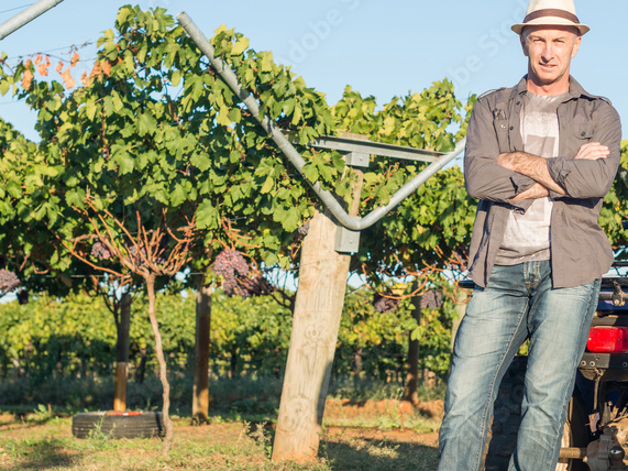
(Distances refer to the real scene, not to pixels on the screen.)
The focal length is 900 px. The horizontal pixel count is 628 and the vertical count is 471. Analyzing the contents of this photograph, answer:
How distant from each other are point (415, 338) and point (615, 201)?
3243 mm

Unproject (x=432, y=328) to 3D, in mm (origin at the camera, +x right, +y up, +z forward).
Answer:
(2064, -1617, 15570)

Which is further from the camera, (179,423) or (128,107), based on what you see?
(179,423)

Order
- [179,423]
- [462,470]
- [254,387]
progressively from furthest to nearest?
[254,387]
[179,423]
[462,470]

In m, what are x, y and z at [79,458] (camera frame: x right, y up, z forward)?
(-1.93, -1.85, 7.70)

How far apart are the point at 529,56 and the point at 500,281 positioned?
2.92 ft

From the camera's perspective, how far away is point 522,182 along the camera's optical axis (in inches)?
129

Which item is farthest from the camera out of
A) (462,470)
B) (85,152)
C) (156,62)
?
(85,152)

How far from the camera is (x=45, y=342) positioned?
2272cm

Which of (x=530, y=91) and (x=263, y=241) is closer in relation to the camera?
(x=530, y=91)

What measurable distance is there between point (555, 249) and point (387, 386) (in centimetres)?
1371

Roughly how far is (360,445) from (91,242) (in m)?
3.79

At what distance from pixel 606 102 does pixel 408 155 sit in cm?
444

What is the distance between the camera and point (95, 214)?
9.25 meters

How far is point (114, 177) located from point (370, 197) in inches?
95.1

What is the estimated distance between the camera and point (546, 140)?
3.45 m

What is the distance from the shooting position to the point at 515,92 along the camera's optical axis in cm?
351

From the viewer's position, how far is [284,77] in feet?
22.3

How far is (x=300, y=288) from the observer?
761 cm

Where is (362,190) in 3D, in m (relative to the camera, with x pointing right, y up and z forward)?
(0.46, 0.42, 8.48)

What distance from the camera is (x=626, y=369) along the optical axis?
351 centimetres

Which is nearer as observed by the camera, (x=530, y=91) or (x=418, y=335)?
(x=530, y=91)

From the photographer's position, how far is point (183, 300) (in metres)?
24.7
